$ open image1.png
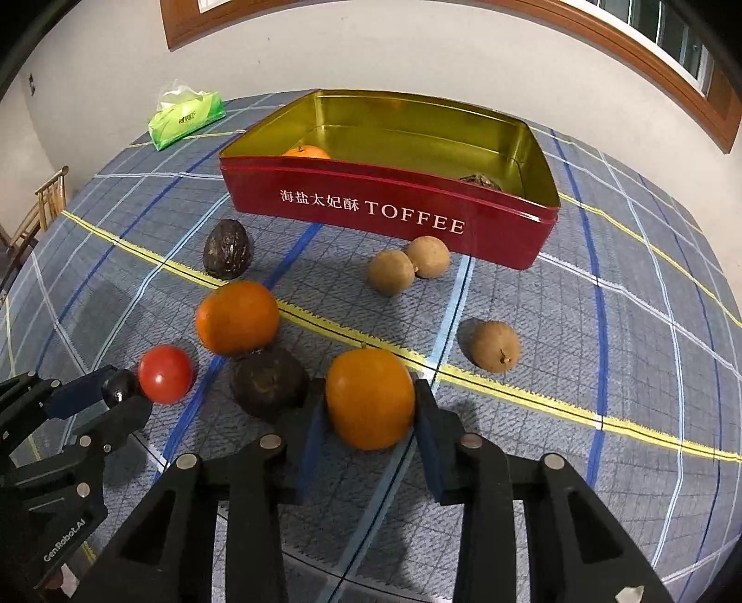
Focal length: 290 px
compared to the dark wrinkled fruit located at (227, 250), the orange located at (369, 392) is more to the right in this shot.
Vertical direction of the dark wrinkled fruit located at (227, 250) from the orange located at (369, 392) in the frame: up
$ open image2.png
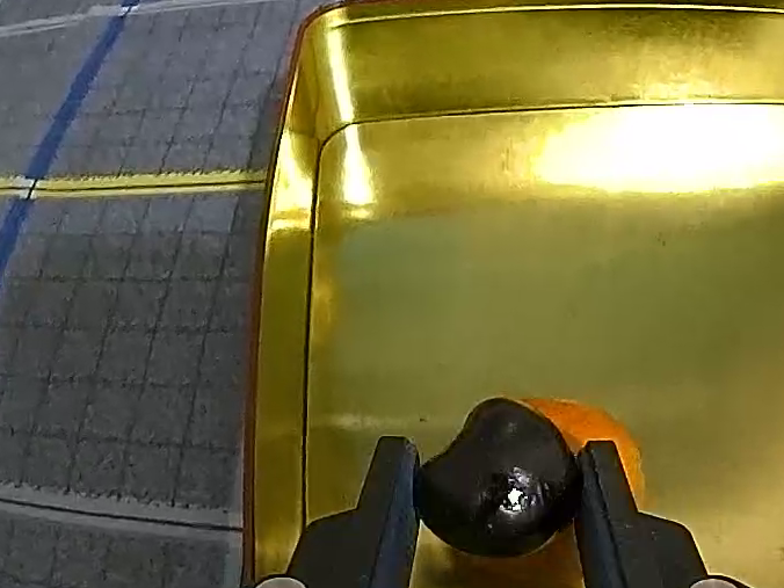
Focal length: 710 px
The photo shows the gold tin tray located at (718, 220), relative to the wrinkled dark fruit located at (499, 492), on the right.
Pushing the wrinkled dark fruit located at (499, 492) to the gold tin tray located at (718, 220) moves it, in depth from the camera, farther
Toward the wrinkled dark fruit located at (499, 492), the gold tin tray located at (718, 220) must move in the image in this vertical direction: down.
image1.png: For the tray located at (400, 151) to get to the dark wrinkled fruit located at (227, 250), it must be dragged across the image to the left.
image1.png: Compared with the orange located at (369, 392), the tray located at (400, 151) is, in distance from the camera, farther.
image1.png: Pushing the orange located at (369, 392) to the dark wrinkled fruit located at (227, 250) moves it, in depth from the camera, farther
